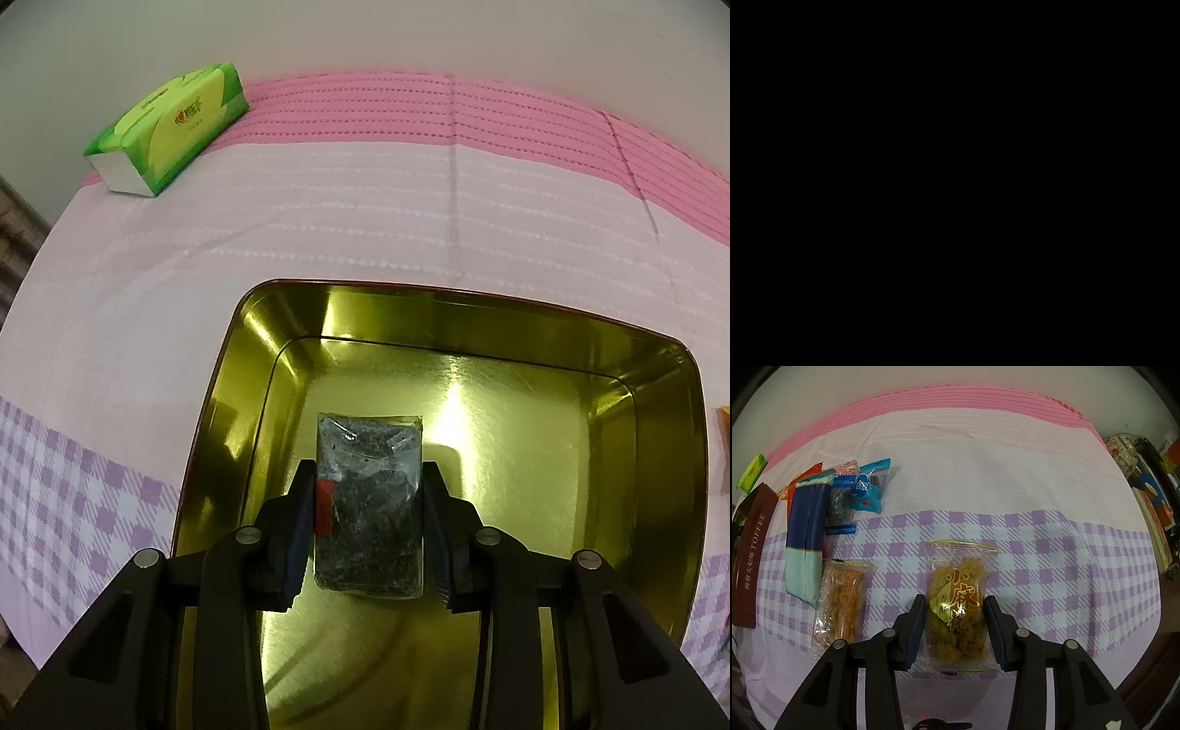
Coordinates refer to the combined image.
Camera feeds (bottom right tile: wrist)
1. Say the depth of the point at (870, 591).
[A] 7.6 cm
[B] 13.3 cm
[B]
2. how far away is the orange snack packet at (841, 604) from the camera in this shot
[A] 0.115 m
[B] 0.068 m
[A]
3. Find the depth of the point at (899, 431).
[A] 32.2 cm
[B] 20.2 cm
[B]
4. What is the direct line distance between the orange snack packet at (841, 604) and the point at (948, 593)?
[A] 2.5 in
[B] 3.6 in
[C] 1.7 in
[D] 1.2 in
[B]
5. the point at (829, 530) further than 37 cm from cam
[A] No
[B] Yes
[A]
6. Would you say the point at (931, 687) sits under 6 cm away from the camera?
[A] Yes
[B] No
[B]
